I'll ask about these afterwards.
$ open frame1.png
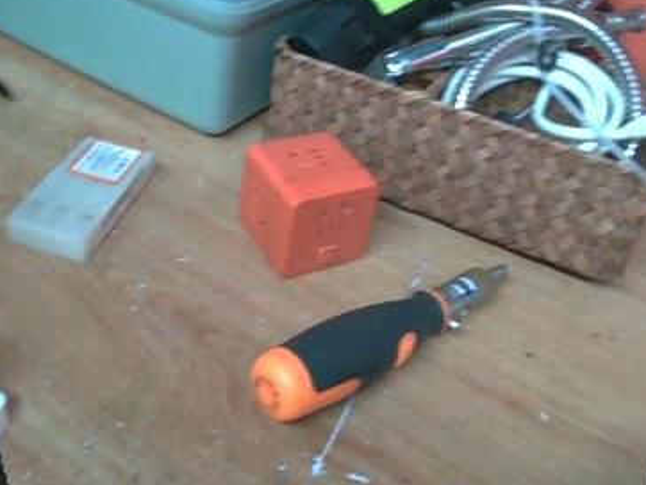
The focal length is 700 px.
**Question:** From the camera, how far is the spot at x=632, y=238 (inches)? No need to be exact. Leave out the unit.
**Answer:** 17

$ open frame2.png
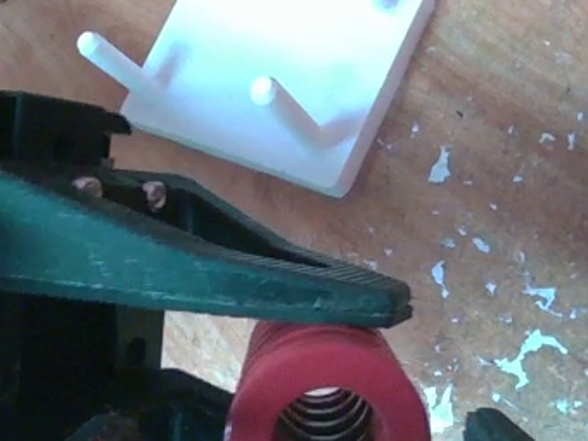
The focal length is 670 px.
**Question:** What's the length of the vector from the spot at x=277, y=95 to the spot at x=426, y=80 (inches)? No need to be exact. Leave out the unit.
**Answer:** 3

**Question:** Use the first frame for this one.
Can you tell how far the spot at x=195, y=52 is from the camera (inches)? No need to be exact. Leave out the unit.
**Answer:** 18

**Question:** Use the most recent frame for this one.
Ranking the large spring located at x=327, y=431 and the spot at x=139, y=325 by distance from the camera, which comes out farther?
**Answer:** spot at x=139, y=325

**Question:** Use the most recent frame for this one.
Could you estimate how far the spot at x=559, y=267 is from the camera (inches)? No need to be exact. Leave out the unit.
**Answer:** 11

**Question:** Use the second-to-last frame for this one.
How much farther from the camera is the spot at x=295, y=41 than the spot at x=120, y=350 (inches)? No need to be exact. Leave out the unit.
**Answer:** 4

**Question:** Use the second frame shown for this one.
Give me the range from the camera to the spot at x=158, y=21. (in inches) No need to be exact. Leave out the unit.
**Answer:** 17

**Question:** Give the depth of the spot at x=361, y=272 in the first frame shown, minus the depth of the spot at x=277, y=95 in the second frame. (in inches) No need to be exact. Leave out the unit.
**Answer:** 5

